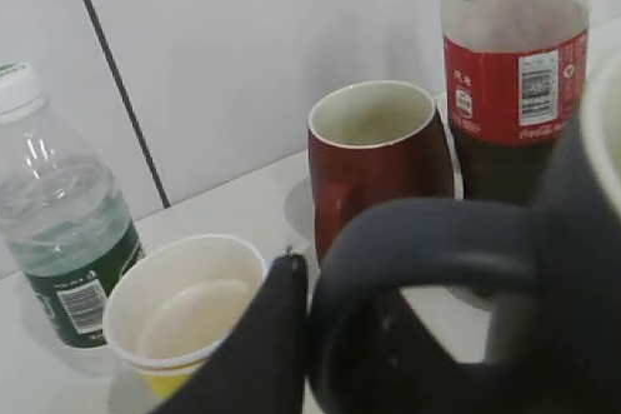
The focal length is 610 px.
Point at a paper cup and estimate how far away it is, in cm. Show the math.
Position in the image: (178, 303)
Edges: (125, 361), (237, 239)
Size in pixels = sqrt((237 - 125)**2 + (361 - 239)**2) = 166 px
Real size ~ 7.3 cm
Depth = focal length * real size / size in pixels = 610 * 7.3 / 166 = 26.8 cm
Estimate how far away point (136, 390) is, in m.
0.328
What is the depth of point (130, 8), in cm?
40.1
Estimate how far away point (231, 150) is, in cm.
47.9
